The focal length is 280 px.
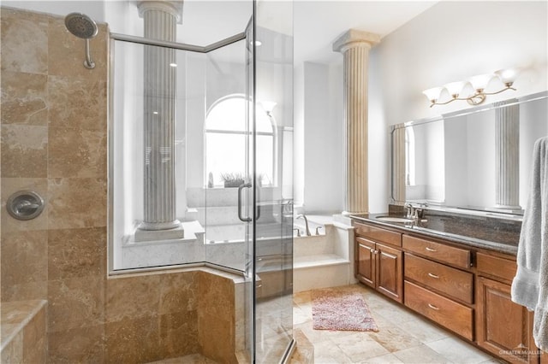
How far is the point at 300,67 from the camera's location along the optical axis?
4.54 metres

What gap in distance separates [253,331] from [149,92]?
176 centimetres

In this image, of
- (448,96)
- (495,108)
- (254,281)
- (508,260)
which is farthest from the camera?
(448,96)

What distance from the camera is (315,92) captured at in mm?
4504

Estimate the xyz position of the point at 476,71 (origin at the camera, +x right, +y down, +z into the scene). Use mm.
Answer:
(1809, -991, 2539)

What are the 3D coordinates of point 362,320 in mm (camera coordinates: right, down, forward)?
(725, 1138, 2324)

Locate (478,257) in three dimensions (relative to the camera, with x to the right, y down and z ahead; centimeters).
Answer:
(133, 49, 185)

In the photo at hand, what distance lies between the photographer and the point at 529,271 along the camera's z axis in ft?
4.70

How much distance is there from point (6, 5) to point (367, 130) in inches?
128

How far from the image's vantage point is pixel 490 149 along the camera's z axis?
2320 mm

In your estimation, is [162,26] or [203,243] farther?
[162,26]

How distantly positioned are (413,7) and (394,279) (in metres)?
2.78

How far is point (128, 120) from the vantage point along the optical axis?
195 centimetres

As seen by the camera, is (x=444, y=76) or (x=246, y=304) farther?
(x=444, y=76)

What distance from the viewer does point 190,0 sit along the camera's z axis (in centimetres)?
273

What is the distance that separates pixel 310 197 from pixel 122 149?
123 inches

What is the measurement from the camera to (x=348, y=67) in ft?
11.4

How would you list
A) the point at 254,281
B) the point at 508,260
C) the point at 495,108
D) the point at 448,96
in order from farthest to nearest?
1. the point at 448,96
2. the point at 495,108
3. the point at 508,260
4. the point at 254,281

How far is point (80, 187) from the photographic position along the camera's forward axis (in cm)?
162

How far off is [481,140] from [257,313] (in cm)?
230

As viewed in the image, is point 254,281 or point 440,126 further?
point 440,126

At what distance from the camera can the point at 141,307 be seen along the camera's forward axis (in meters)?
1.69

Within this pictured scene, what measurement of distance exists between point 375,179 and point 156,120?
2.74 metres
